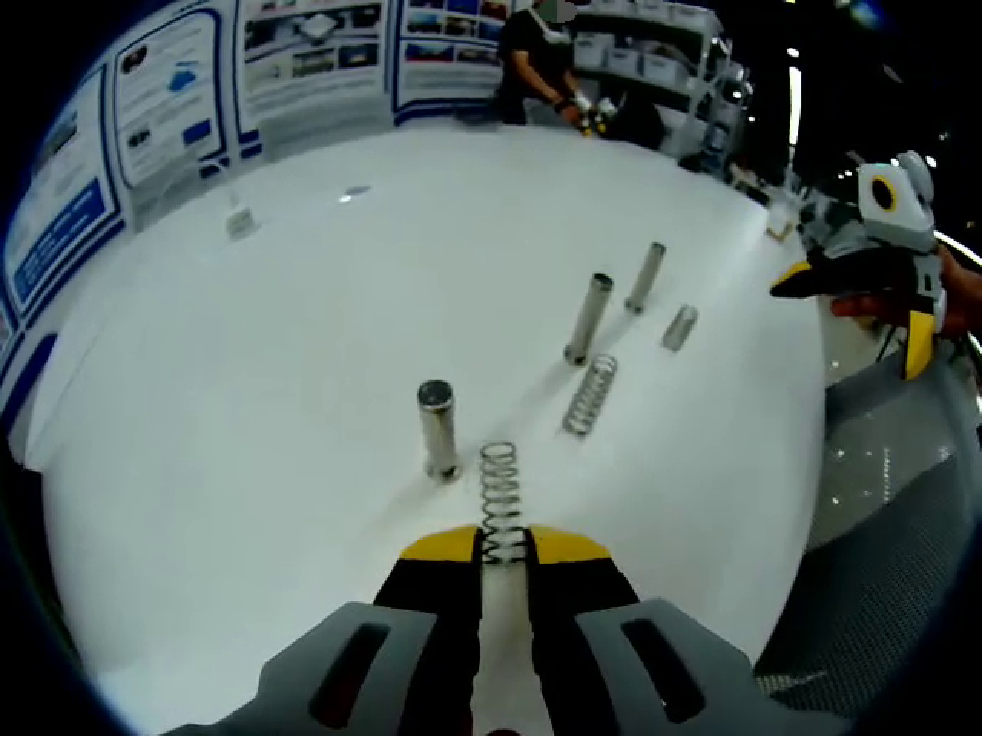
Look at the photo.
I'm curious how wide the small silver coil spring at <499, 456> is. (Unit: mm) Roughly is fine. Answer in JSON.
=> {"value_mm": 16}
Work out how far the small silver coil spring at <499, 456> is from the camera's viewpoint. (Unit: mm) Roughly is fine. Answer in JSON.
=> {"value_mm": 151}
